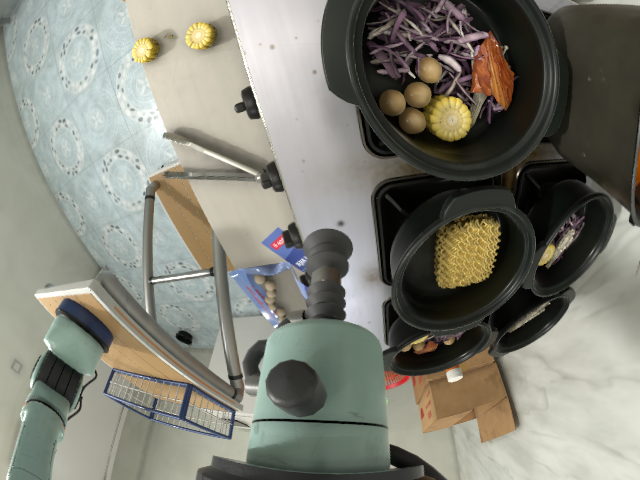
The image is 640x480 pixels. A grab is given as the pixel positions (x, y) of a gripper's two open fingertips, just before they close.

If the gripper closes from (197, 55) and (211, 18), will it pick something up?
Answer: Yes

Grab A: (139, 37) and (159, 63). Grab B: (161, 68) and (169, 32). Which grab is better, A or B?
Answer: A

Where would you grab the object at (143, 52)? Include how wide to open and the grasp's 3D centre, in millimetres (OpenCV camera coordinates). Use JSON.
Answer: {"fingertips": [[146, 67], [152, 32]], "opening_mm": 62, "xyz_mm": [-274, -304, 252]}

